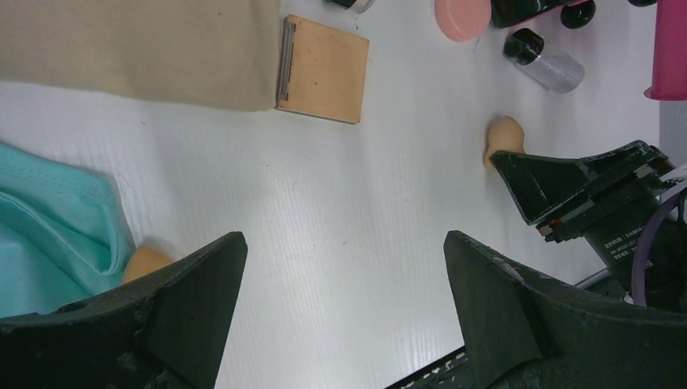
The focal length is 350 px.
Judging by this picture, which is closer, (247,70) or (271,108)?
(247,70)

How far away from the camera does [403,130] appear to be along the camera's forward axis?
0.31m

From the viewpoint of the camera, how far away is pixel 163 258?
218 mm

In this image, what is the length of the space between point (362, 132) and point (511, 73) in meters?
0.19

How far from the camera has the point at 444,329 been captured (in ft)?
1.17

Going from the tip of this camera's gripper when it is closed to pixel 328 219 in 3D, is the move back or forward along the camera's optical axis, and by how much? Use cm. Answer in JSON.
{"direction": "forward", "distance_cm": 13.7}

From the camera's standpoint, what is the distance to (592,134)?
445 millimetres

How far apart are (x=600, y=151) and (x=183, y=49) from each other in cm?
49.9

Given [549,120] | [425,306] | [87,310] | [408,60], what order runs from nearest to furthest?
[87,310]
[408,60]
[425,306]
[549,120]

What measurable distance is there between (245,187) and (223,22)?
109 mm

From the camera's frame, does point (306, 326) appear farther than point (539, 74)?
No

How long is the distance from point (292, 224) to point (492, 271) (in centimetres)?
19.2

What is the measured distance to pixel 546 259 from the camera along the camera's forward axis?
425 millimetres

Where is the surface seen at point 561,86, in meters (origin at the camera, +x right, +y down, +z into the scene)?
(0.229, -0.118, 0.374)

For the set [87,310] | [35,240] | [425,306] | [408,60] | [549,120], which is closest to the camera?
[87,310]

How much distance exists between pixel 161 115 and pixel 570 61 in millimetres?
388

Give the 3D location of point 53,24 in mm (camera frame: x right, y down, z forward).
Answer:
(-155, -90, 182)

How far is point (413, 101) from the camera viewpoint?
0.31 m

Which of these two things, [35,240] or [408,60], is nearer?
[35,240]

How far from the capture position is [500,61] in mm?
359

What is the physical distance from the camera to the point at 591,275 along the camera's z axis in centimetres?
47.6

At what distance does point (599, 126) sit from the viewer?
451mm

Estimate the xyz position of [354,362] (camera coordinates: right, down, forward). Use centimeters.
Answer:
(0.5, 14.9, 31.0)

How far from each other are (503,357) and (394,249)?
22.5cm

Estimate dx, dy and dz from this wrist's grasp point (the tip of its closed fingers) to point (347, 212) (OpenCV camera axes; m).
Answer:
(0.001, -0.004, 0.144)

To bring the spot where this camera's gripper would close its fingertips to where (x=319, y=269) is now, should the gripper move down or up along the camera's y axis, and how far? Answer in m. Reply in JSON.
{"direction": "down", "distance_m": 0.042}

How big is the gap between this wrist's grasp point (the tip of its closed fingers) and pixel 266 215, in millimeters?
128
